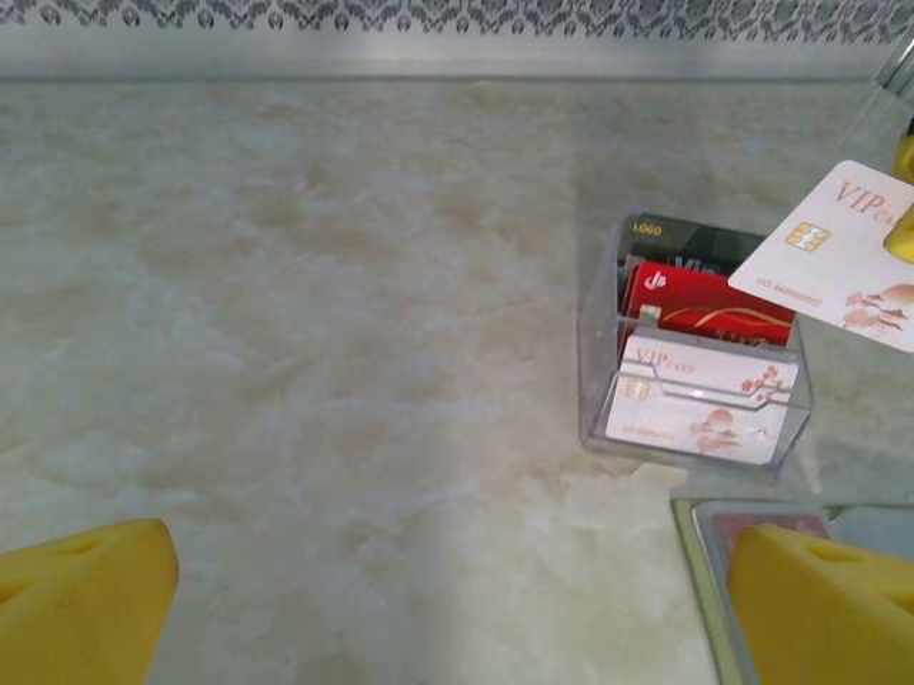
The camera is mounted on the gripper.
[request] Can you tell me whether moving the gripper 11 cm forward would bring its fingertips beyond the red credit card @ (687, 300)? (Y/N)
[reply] N
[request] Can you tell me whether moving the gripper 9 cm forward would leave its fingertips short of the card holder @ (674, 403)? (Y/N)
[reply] Y
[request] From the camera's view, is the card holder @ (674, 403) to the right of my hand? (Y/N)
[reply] Y
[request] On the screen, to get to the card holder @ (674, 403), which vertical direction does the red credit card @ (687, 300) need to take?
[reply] down
